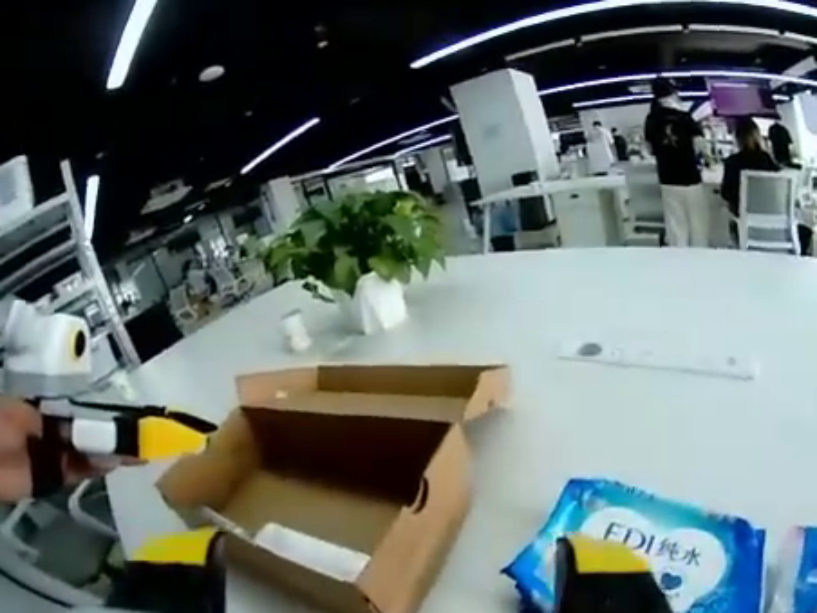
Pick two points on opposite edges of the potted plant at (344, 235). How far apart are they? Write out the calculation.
Real span ≈ 23.5 cm
Endpoints: (308, 208), (407, 281)
Span in the image = sqrt((407 - 308)^2 + (281 - 208)^2) = 123 px
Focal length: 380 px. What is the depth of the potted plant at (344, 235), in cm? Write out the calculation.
Distance from the camera = focal length * real span / span in the image = 380 * 23.5 / 123 = 72.6 cm
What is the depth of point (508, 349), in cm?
55.8
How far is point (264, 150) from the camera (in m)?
4.893
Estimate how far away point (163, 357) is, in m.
1.366
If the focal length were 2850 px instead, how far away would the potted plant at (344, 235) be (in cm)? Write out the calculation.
Distance from the camera = focal length * real span / span in the image = 2850 * 23.5 / 123 = 544.5 cm
